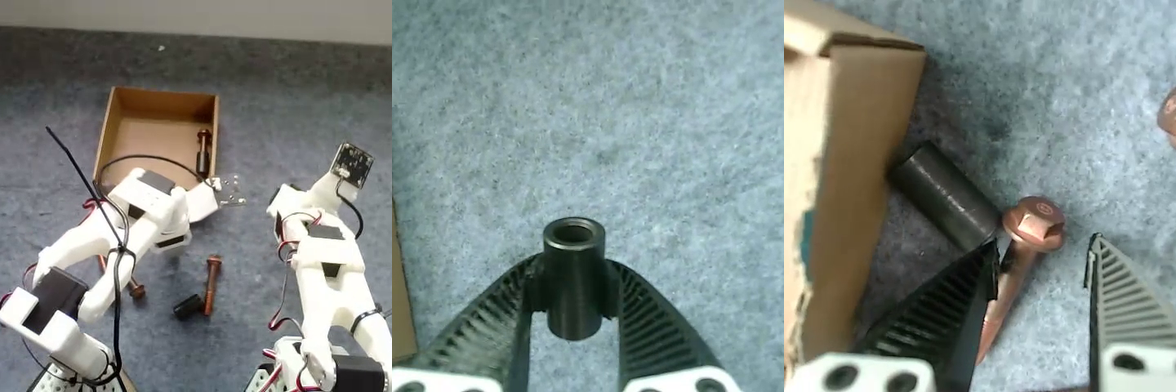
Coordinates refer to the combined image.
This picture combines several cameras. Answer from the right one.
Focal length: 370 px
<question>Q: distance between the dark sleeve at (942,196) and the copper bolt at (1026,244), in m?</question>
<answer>0.030</answer>
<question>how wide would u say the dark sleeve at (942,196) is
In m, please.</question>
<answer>0.017</answer>
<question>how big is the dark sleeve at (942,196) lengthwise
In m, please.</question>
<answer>0.034</answer>
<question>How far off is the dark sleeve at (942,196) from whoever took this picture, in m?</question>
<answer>0.112</answer>
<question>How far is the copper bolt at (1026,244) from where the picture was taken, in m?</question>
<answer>0.115</answer>
